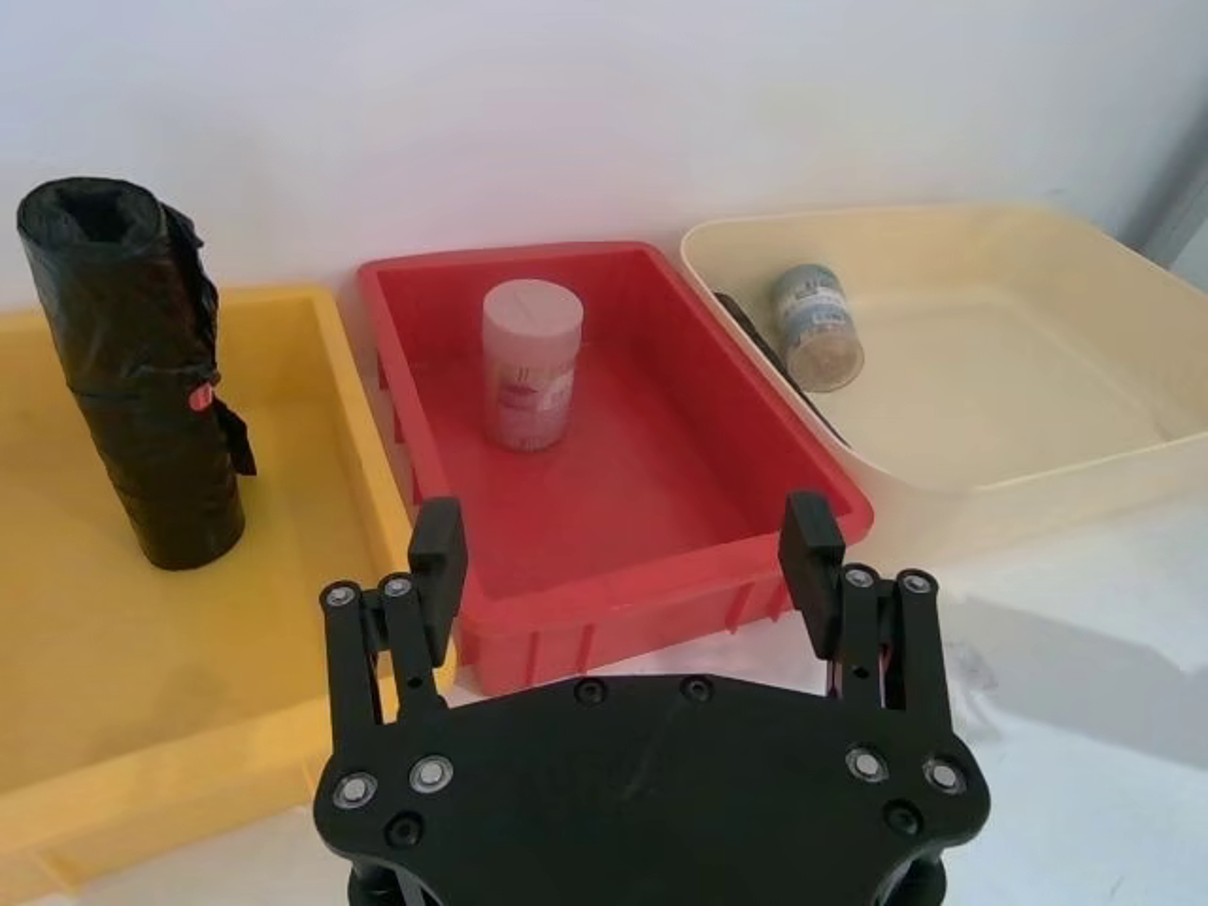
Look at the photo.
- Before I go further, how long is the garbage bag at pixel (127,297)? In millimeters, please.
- ~161 mm
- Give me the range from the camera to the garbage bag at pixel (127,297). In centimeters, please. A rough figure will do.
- ~24 cm
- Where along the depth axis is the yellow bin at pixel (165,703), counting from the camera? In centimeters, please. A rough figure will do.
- ~28 cm
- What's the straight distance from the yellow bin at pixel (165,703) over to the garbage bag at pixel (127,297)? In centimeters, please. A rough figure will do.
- ~15 cm
